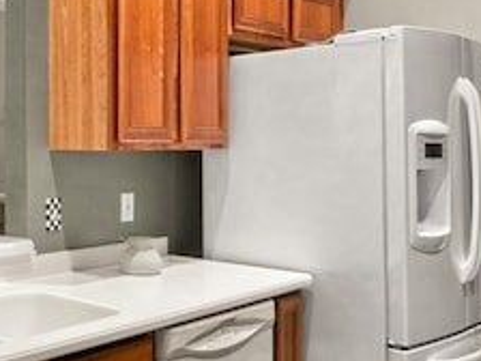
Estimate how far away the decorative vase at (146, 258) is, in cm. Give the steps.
Opposite edges: (122, 260), (164, 260)
Physical size ~ 15.0 cm
Size in pixels = 164 - 122 = 42 px
Focal length ~ 740 px
Distance from the camera = focal length * physical size / size in pixels = 740 * 15.0 / 42 = 264.3 cm
